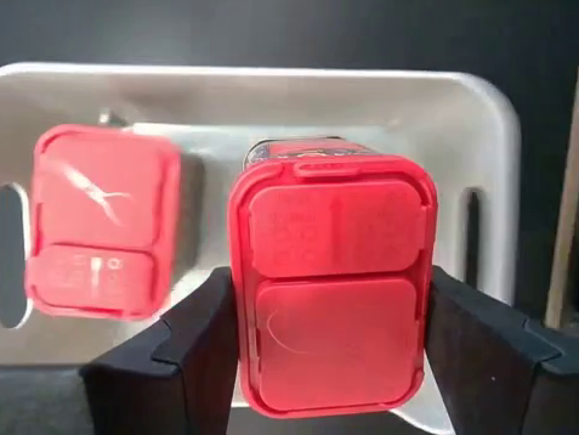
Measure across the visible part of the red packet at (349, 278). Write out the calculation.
Physical size ~ 4.6 cm
Edge pixels: (233, 278), (430, 278)
Apparent size = 430 - 233 = 197 px
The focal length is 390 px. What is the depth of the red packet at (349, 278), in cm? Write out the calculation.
Distance from the camera = focal length * physical size / apparent size = 390 * 4.6 / 197 = 9.1 cm
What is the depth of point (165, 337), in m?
0.067
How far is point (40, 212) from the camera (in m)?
0.130
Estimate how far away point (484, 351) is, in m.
0.071
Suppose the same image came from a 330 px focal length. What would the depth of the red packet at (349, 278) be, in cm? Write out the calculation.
Distance from the camera = focal length * physical size / apparent size = 330 * 4.6 / 197 = 7.7 cm
